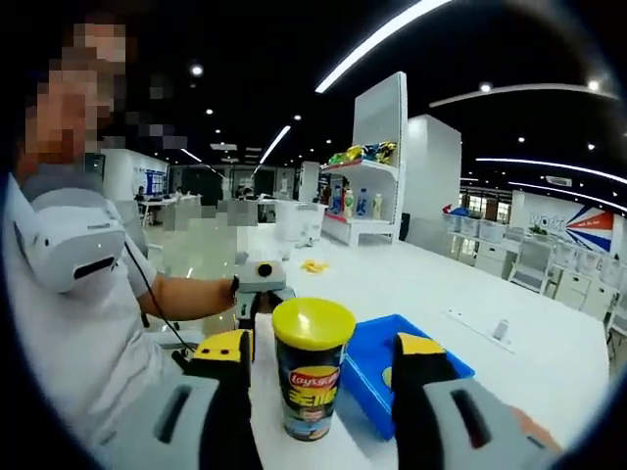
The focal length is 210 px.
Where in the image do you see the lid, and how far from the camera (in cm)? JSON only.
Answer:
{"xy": [313, 322], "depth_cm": 15.3}

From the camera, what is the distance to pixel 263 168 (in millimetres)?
5558

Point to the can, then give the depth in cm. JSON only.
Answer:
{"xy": [312, 382], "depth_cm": 14.1}

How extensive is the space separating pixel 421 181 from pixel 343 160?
179.9 cm

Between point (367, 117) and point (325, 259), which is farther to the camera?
point (367, 117)

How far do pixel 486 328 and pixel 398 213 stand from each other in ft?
3.32

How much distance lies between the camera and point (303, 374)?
13.9cm

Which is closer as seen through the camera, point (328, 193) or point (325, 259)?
point (325, 259)

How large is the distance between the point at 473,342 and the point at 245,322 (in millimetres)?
521

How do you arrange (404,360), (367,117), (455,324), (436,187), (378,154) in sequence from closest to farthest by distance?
(404,360), (455,324), (378,154), (367,117), (436,187)

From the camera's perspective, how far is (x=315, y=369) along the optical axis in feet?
0.45

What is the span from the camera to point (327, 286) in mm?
700

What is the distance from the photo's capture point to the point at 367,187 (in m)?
1.50

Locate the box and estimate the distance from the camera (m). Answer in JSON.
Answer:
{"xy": [371, 376], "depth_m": 0.306}

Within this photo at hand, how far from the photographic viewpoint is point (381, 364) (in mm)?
336

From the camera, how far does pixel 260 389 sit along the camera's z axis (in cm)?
26.3

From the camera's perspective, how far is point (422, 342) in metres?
0.08

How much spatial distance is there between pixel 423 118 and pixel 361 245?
8.389 feet

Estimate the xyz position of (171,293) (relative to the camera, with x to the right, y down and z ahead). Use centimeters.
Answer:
(-31.1, 11.8, 32.8)

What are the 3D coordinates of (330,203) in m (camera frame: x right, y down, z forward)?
(0.052, -0.243, 1.520)
